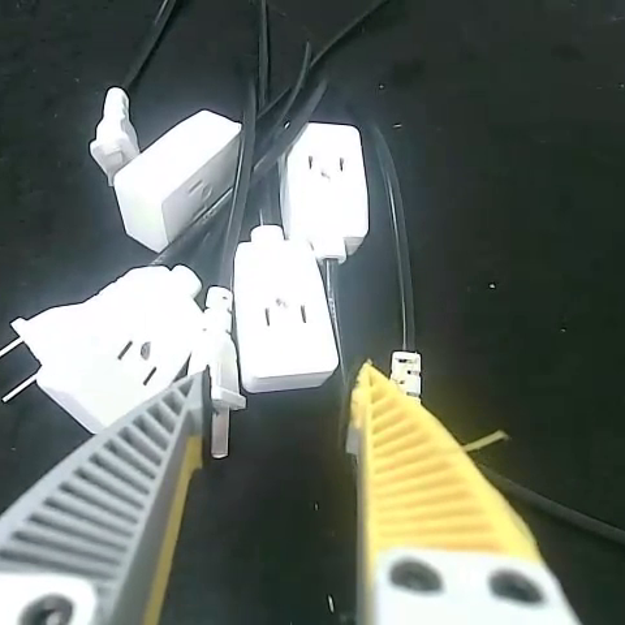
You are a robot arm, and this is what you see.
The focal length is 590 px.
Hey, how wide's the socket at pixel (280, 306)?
approximately 31 mm

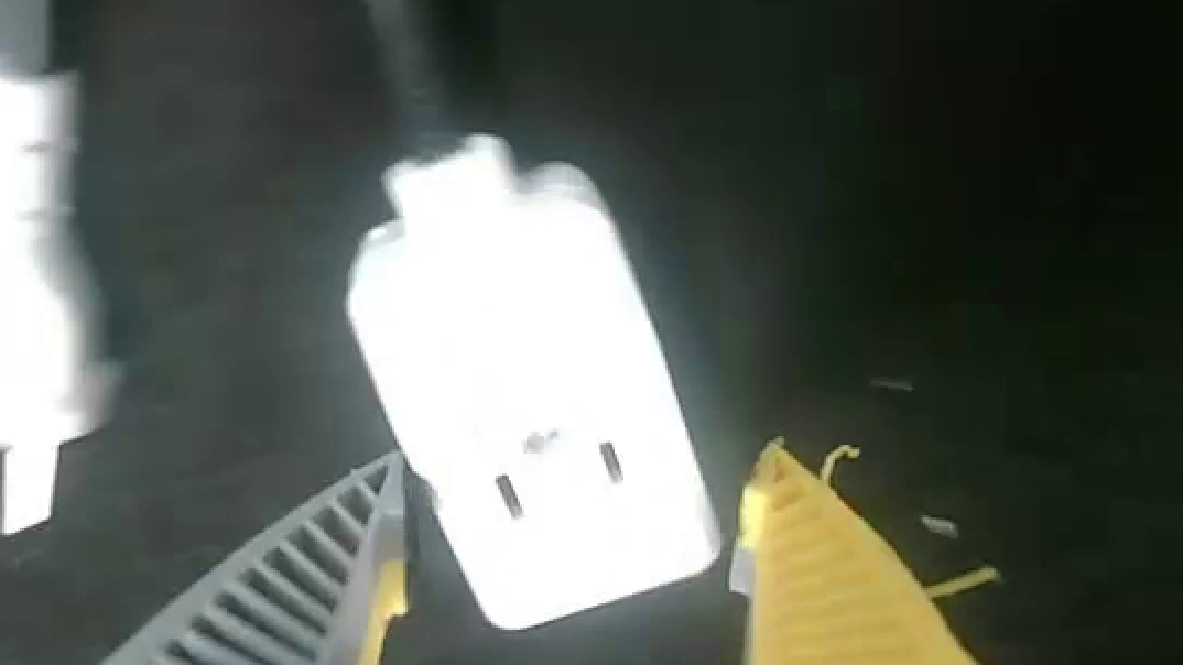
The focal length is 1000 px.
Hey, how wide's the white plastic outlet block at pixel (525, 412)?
approximately 32 mm

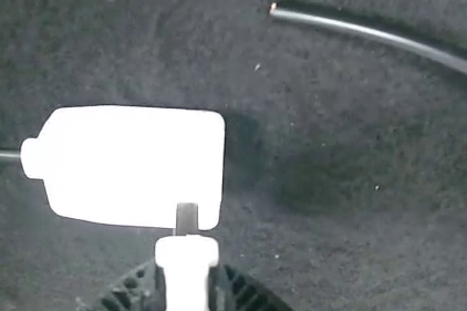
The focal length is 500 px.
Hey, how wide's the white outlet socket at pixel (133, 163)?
approximately 32 mm

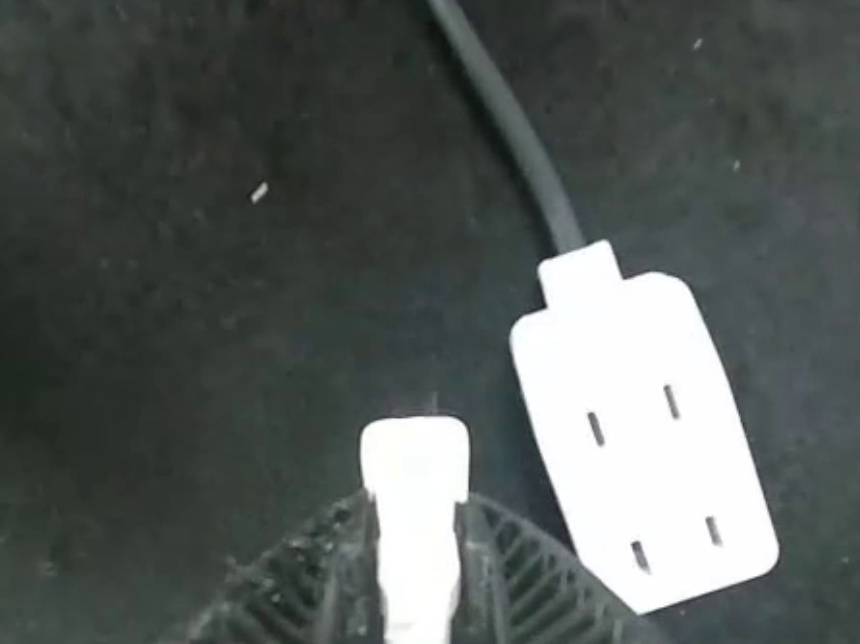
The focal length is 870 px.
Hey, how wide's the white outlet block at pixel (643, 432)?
approximately 30 mm

